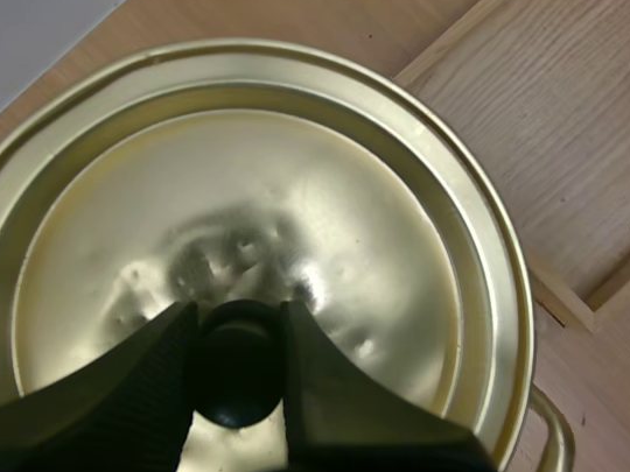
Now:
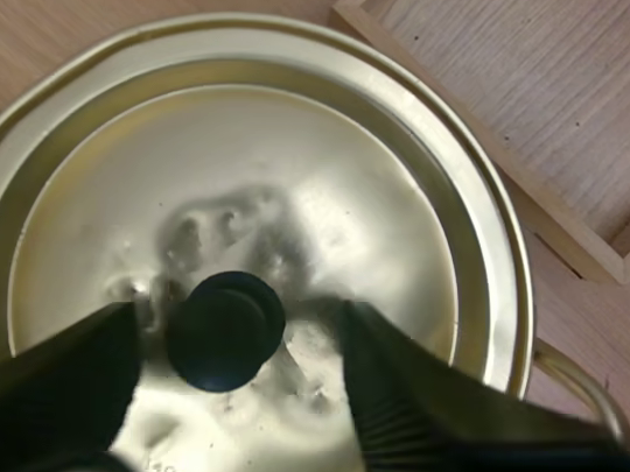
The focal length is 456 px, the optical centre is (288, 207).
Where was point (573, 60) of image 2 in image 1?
[560, 148]
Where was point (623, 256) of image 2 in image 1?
[594, 311]
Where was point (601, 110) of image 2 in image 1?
[583, 189]
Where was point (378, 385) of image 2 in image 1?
on the gripper
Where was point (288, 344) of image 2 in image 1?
hidden
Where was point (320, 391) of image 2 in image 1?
hidden
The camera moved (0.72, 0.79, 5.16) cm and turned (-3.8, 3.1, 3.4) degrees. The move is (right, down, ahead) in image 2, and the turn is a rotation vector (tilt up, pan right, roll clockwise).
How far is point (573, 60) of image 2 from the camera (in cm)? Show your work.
Same point in image 1: (560, 148)
Lens distortion: small
Without the rotation = (560, 148) rotated by (3.8, -3.1, -3.4) degrees = (526, 104)
Shift in x = 526 - 573 = -47 px
Pixels from centre = 526 - 288 = 238 px
Depth = (focal length × move right - pixels from centre × move ahead) / shift = (456 × 0.72 - 238 × 5.16) / (-47) = (328.32 - 1228.08) / (-47) = -899.76 / (-47) = 19.1 cm
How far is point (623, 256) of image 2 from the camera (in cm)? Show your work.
Same point in image 1: (594, 311)
Lens distortion: small
Without the rotation = (594, 311) rotated by (3.8, -3.1, -3.4) degrees = (561, 260)
Shift in x = 561 - 623 = -62 px
Pixels from centre = 561 - 288 = 273 px
Depth = (focal length × move right - pixels from centre × move ahead) / shift = (456 × 0.72 - 273 × 5.16) / (-62) = (328.32 - 1408.68) / (-62) = -1080.36 / (-62) = 17.4 cm
